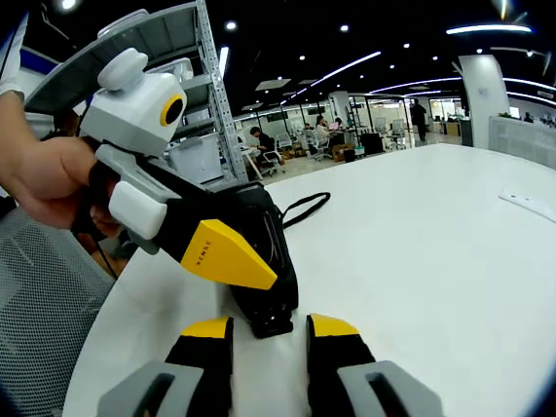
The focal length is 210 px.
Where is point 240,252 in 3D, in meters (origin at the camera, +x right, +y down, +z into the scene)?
(-0.018, 0.021, 0.095)

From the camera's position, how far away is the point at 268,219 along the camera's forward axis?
0.408 ft

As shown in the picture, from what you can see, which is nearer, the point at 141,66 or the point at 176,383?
the point at 176,383

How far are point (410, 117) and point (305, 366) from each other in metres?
6.736

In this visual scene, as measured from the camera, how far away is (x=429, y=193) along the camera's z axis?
0.849 feet

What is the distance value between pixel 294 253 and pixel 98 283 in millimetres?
279

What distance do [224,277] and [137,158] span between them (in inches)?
4.47

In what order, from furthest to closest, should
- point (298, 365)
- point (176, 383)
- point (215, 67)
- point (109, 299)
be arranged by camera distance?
point (215, 67) → point (109, 299) → point (298, 365) → point (176, 383)

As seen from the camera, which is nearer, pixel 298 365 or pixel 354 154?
pixel 298 365

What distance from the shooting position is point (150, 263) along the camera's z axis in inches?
9.91

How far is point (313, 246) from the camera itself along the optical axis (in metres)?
0.208

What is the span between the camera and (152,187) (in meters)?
0.092

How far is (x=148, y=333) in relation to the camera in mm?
125

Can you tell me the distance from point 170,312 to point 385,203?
0.292 meters

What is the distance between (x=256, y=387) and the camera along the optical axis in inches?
3.17

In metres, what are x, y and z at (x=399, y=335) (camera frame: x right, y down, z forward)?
(0.073, 0.073, 0.089)

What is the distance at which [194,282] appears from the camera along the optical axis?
0.192m
